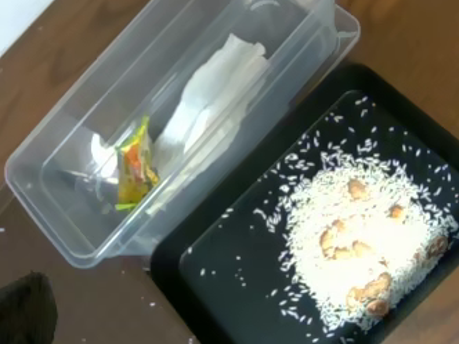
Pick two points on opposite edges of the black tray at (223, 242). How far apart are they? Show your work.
True size ≈ 19.8 cm
Edges: (246, 160), (405, 319)
Size in the image = sqrt((405 - 246)^2 + (319 - 160)^2) = 225 px
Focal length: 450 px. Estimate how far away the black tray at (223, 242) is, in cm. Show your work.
Distance = focal length * true size / size in the image = 450 * 19.8 / 225 = 39.6 cm
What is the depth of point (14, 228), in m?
0.491
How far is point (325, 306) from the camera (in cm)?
39.0
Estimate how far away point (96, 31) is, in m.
0.539
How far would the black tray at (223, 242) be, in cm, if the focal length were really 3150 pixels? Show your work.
Distance = focal length * true size / size in the image = 3150 * 19.8 / 225 = 277.2 cm
